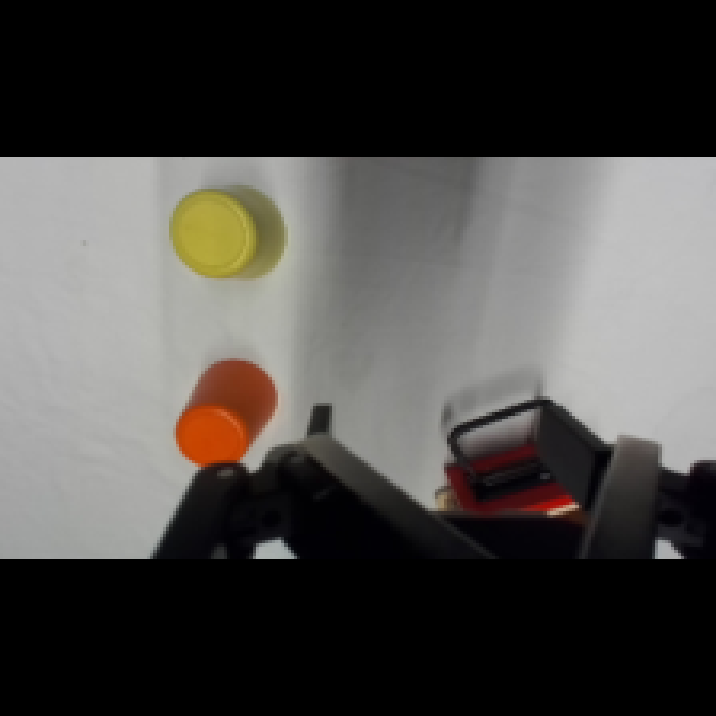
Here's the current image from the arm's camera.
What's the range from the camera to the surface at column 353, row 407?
388 mm

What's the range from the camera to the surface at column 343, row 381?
378 mm

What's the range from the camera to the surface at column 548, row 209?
339 mm

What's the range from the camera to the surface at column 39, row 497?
400 mm

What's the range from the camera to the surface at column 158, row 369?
365 mm

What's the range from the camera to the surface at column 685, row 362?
389 mm

